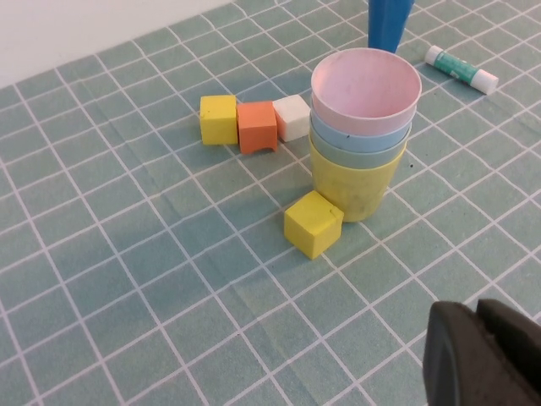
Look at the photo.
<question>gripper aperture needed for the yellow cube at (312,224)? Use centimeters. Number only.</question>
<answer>4.9</answer>
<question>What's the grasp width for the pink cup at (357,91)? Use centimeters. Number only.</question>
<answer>7.5</answer>
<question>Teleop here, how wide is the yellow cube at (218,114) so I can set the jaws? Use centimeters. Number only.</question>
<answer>3.5</answer>
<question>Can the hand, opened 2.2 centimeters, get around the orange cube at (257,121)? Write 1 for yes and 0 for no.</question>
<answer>0</answer>
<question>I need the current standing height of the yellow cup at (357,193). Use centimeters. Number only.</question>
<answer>8.3</answer>
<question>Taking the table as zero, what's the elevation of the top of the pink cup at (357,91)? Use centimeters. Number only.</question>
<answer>14.6</answer>
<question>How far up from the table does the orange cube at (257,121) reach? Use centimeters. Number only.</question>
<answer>3.8</answer>
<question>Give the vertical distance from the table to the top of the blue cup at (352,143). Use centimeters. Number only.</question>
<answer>12.1</answer>
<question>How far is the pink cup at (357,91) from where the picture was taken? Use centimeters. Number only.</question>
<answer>40.8</answer>
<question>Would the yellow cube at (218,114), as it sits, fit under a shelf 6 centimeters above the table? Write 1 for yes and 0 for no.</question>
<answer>1</answer>
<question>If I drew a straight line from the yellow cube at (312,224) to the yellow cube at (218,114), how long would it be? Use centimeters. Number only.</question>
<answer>16.4</answer>
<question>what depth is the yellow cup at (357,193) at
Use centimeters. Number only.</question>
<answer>41.8</answer>
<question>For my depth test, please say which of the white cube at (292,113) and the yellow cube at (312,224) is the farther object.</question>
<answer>white cube</answer>
